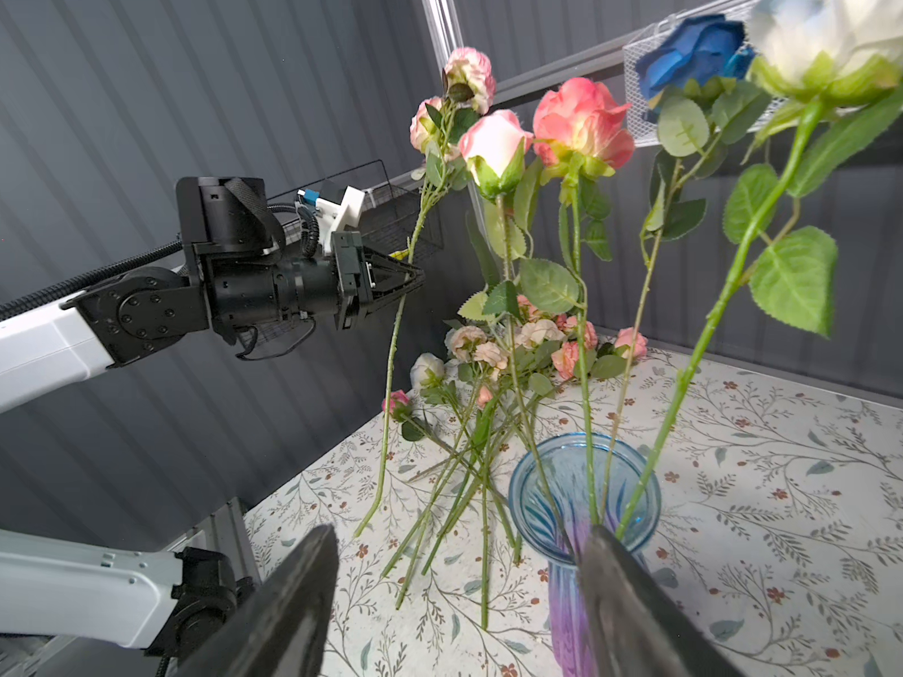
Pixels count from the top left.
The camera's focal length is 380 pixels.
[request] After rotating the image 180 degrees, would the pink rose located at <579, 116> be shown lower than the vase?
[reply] yes
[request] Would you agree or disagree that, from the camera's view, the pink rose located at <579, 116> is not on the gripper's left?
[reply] agree
